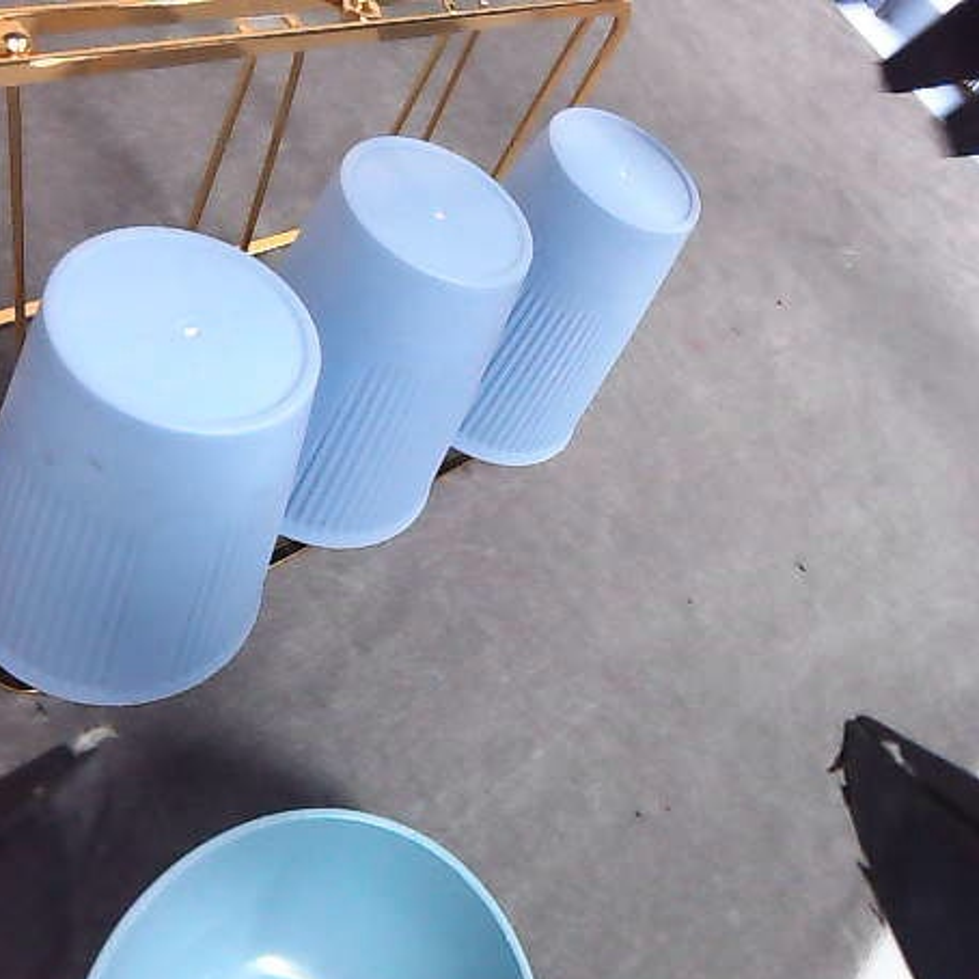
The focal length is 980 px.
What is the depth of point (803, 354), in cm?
57.5
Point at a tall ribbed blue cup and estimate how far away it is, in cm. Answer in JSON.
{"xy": [115, 540], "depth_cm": 21.4}
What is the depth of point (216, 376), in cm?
20.1
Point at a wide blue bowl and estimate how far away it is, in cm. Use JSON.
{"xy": [318, 921], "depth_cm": 28.4}
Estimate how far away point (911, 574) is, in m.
0.520
